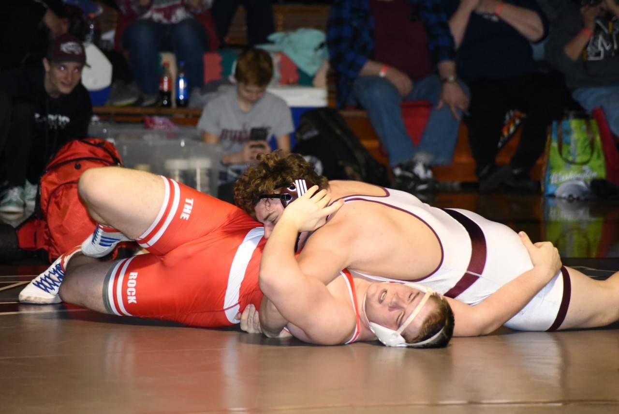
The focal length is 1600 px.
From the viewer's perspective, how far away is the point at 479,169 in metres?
14.2

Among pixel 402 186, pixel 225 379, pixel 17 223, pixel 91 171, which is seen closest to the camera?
pixel 225 379

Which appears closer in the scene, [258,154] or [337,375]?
[337,375]

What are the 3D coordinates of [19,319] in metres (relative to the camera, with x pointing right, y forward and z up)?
(-1.03, 5.66, -0.40)

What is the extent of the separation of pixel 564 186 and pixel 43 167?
4477 millimetres

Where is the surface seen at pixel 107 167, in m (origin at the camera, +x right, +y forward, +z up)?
(-0.66, 5.18, 0.13)

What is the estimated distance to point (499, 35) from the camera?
14164 mm

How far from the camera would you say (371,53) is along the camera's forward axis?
1359 cm

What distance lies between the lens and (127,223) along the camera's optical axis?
5148 mm

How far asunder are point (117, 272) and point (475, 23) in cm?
909

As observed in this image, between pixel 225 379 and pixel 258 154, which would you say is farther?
pixel 258 154

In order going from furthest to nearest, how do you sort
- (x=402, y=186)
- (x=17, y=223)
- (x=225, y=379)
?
(x=402, y=186) → (x=17, y=223) → (x=225, y=379)

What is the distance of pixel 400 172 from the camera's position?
13336 mm

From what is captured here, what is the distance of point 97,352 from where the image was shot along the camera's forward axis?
477cm

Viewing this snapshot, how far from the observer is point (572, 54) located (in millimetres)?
13766

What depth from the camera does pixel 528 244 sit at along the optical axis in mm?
5461

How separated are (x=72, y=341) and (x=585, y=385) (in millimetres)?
1707

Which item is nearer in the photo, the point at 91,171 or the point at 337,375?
the point at 337,375

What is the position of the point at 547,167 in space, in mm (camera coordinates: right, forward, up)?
(2052, 13766, 342)

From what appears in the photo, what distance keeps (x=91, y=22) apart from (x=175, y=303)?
29.6 feet

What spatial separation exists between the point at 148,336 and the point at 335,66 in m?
8.59

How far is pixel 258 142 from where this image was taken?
11.5 m

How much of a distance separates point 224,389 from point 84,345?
3.38ft
